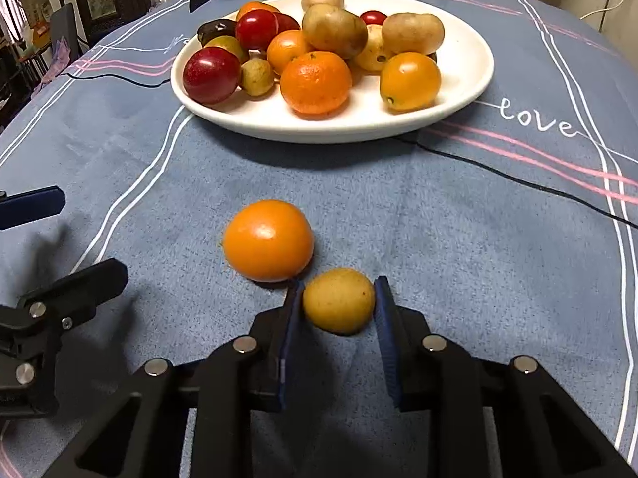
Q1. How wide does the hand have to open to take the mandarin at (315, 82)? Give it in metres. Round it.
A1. 0.04 metres

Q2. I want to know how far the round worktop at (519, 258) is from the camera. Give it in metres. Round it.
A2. 0.13 metres

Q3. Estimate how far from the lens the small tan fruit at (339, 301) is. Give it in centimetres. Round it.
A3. 11 centimetres

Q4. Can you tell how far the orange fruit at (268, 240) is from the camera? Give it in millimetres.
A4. 111 millimetres

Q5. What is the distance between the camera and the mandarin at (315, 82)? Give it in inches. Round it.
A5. 7 inches

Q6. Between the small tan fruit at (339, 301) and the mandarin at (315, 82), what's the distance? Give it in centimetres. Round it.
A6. 12 centimetres

